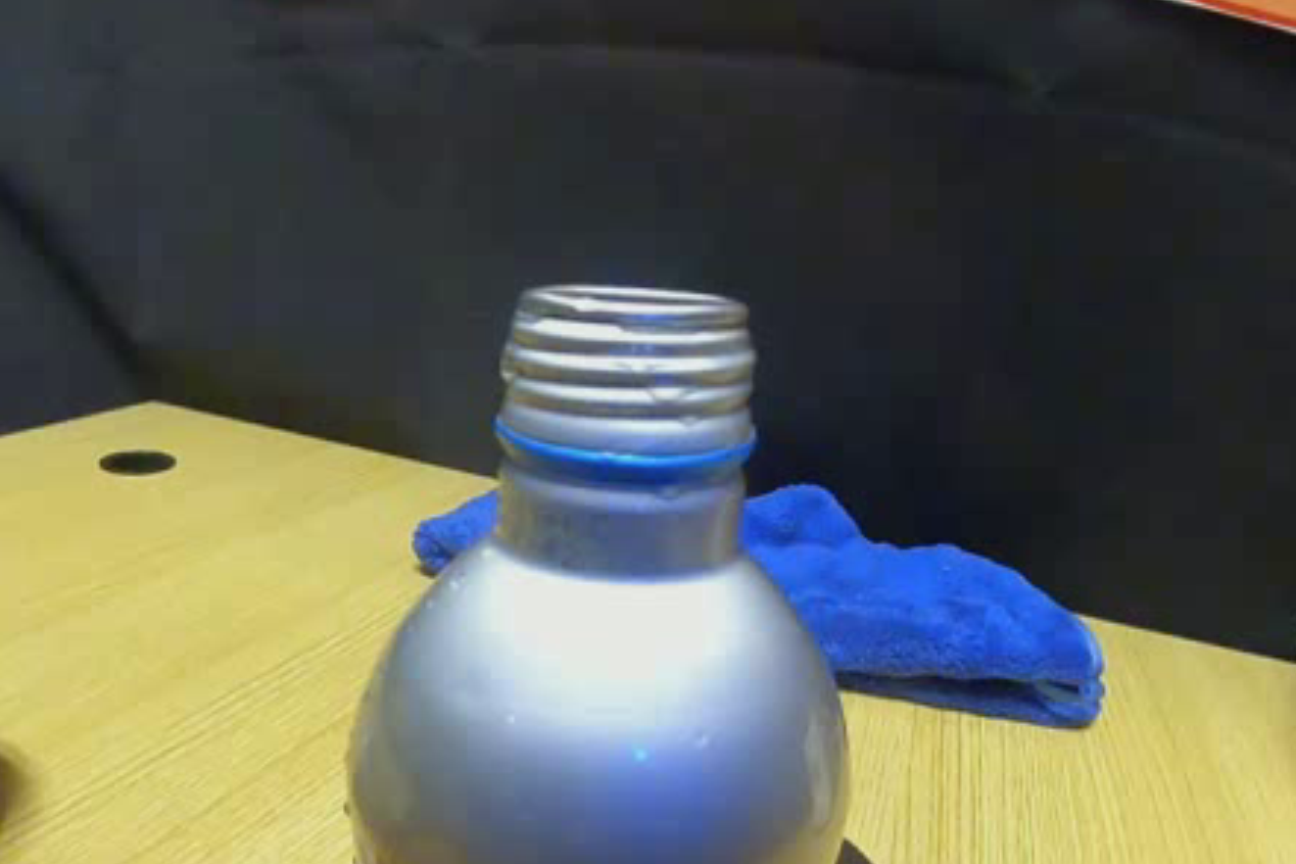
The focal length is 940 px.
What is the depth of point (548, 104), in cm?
44.8
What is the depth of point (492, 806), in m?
0.086
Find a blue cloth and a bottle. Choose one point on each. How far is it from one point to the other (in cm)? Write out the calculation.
Blue cloth: at (947, 636), depth ~ 36.0 cm
Bottle: at (595, 730), depth ~ 8.5 cm
Offset across the image ~ 15.3 cm
Depth offset = 36.0 - 8.5 = 27.5 cm
Straight-line distance = sqrt(offset across the image**2 + depth offset**2) = sqrt(15.3**2 + 27.5**2) = 31.5 cm
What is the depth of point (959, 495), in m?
0.441
